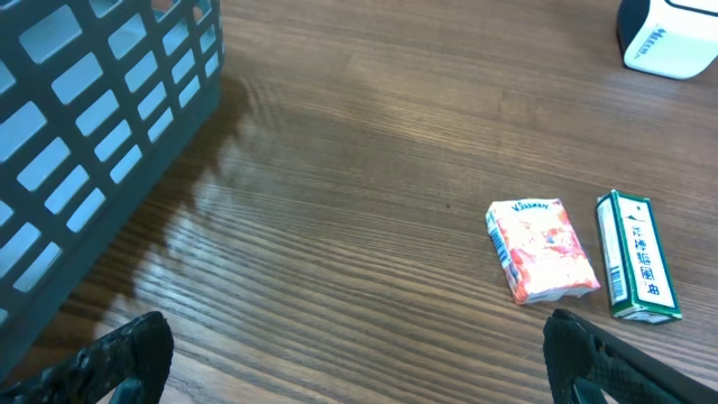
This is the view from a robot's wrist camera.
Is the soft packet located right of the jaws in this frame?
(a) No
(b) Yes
(b)
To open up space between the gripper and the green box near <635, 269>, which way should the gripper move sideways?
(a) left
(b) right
(a)
